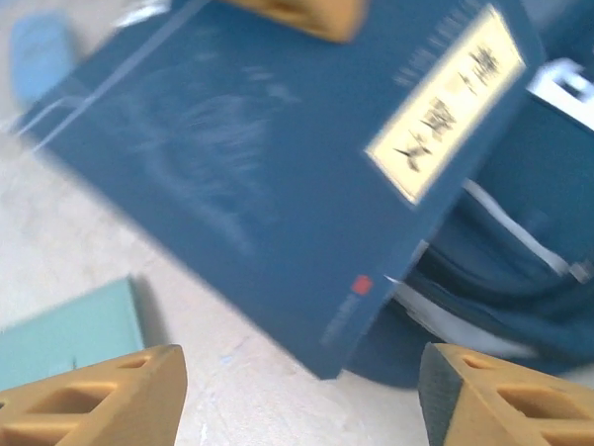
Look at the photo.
[INFO] the point at (302, 25) depth estimate: 131 mm.
[INFO] d(the book near (245, 155), the teal notebook near (67, 333)): 208 mm.
[INFO] the point at (581, 116) distance from viewpoint: 273 mm.
[INFO] the point at (246, 71) distance to camera: 131 mm.
[INFO] more distant: the book near (245, 155) or the teal notebook near (67, 333): The teal notebook.
[INFO] Euclidean distance the point at (246, 71) to the point at (401, 195): 75 mm.
